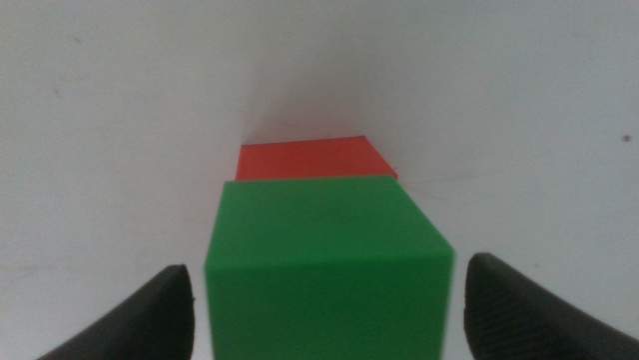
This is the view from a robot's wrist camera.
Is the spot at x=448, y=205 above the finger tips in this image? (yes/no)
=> yes
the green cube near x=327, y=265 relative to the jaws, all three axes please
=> 0.00m left, 0.03m up, 0.03m back
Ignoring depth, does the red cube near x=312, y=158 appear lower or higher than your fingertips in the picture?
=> higher
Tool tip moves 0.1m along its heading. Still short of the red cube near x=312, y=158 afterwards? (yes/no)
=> no
